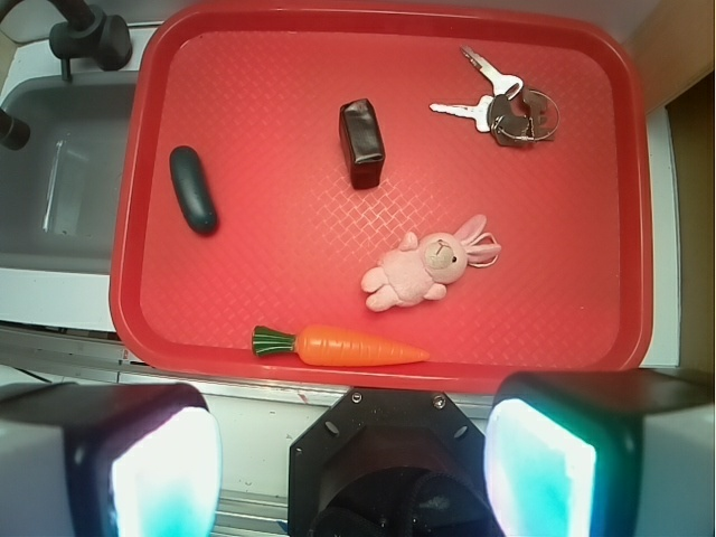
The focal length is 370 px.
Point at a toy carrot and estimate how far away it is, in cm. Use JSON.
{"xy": [342, 345], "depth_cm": 25.2}
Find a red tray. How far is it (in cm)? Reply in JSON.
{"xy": [246, 78], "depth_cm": 30.0}
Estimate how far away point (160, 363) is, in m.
0.266
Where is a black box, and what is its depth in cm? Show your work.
Location: (361, 142)
Opposite edges: (351, 102), (373, 187)
Size in the image = √((373 - 351)² + (187 - 102)²) = 88 px
True size ≈ 6.1 cm
Depth = focal length · true size / size in the image = 370 · 6.1 / 88 = 25.6 cm
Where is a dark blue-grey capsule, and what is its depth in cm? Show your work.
Location: (194, 190)
Opposite edges: (178, 146), (205, 234)
Size in the image = √((205 - 178)² + (234 - 146)²) = 92 px
True size ≈ 7.1 cm
Depth = focal length · true size / size in the image = 370 · 7.1 / 92 = 28.6 cm
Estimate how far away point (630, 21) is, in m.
0.268
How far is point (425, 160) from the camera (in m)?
0.288
